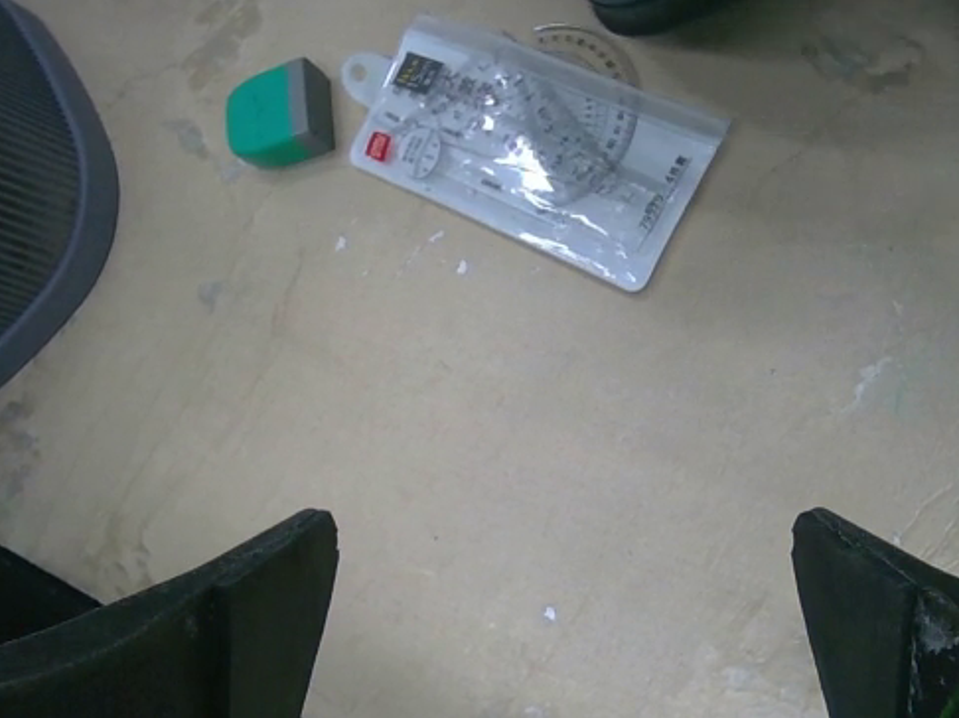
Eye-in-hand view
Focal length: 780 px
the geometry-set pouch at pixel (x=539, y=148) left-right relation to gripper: Left
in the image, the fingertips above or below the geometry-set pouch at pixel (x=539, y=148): Below
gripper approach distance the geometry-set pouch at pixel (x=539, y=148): 248 millimetres
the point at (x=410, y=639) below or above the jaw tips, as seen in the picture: Below
